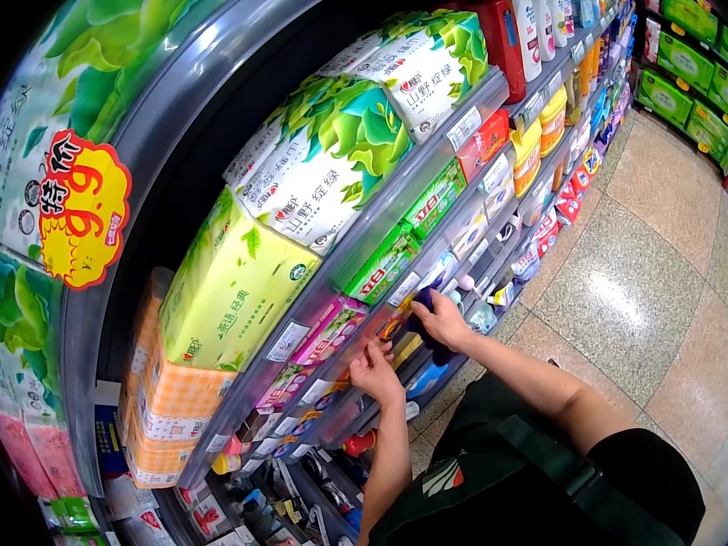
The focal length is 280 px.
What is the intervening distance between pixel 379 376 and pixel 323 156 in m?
0.336

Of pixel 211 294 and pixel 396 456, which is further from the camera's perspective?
pixel 396 456

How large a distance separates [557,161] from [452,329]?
646mm

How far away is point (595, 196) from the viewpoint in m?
1.132

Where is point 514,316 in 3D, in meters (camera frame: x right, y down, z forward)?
(0.726, 0.211, 1.208)

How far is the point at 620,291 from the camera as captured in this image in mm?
959

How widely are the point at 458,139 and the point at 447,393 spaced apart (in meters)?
1.260

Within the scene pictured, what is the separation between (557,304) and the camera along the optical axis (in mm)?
1123

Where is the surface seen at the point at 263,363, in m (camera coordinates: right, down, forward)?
(-0.124, 0.108, 0.312)

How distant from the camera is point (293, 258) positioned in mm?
251

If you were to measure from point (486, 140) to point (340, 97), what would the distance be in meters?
0.242

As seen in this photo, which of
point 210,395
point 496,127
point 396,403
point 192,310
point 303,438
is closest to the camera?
point 192,310

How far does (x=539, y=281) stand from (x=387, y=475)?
1212mm

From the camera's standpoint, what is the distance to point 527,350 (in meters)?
1.132

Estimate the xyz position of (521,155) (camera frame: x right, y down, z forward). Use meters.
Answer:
(0.315, -0.245, 0.471)

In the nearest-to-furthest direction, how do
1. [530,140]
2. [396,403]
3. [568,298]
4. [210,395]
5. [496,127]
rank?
[210,395] → [496,127] → [396,403] → [530,140] → [568,298]

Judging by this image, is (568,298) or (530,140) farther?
(568,298)

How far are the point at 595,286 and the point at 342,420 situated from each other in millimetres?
1308

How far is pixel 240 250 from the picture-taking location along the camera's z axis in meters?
0.210

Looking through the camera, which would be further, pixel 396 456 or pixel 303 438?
pixel 303 438

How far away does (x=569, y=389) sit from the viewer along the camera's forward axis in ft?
0.885

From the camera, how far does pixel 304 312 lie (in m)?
0.306

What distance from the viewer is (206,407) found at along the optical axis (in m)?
0.282
